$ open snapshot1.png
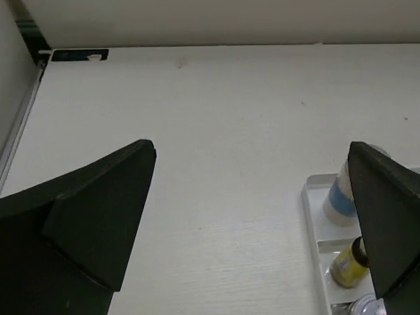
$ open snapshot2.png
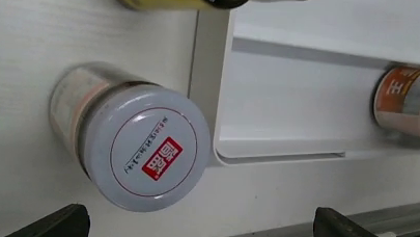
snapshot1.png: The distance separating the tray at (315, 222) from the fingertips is 42.8cm.
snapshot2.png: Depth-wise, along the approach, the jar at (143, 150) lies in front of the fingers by 4.3cm.
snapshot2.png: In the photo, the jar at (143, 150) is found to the left of the gripper.
